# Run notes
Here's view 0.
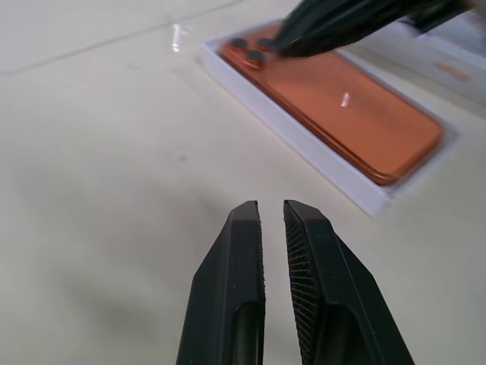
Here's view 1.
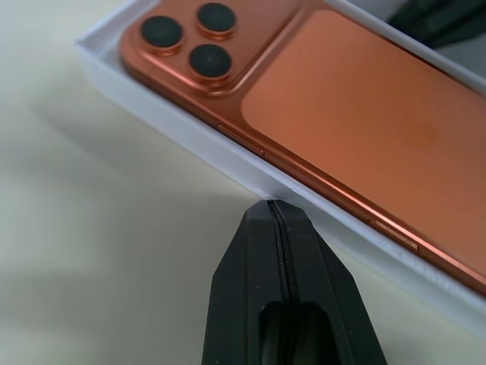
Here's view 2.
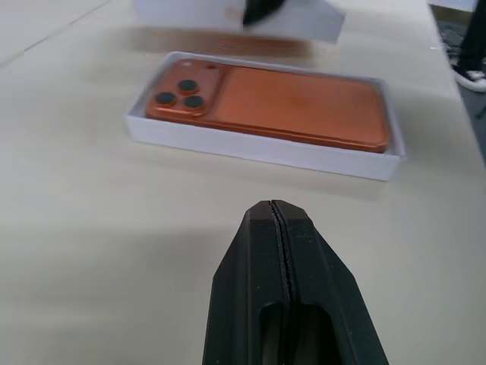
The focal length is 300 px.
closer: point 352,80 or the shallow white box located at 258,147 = the shallow white box located at 258,147
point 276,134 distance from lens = 7.3 inches
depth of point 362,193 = 7.7 inches
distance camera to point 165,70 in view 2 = 9.2 inches
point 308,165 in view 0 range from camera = 8.2 inches
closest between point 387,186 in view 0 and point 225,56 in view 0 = point 387,186 in view 0
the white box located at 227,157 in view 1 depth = 3.7 inches
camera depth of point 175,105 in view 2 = 7.9 inches
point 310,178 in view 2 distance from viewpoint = 7.9 inches
